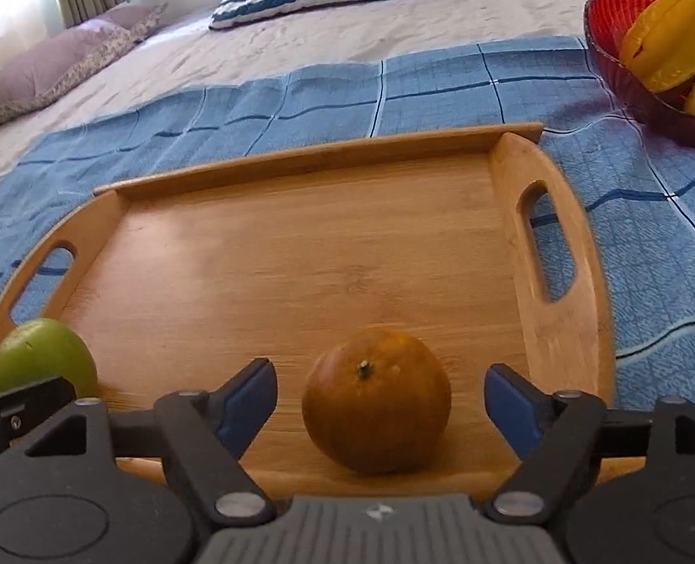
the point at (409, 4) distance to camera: 0.767 m
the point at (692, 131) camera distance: 0.269 m
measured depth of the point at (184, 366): 0.241 m
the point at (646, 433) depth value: 0.076 m
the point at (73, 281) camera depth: 0.315 m
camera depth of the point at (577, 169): 0.282 m
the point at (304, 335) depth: 0.238 m
